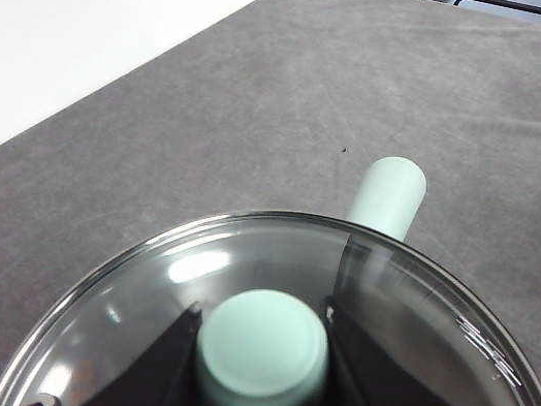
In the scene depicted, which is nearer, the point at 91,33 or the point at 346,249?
the point at 346,249

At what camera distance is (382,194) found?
227mm

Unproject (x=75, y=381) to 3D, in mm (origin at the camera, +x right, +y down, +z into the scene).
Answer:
(-65, 60, 157)

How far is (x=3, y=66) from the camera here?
435mm

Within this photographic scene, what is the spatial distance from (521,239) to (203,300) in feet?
0.923

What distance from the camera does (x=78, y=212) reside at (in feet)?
1.284

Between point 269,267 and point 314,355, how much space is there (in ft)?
0.289

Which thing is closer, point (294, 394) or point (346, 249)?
point (294, 394)

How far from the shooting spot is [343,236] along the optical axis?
0.627 feet

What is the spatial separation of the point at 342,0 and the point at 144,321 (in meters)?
0.627

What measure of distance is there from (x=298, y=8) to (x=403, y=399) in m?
0.667

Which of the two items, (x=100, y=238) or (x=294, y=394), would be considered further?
(x=100, y=238)

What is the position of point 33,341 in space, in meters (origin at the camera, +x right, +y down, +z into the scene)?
(-0.079, 0.046, 0.156)

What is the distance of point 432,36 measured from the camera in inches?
23.48

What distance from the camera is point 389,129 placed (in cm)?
46.3

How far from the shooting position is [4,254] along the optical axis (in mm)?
361

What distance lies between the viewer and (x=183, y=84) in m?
0.532
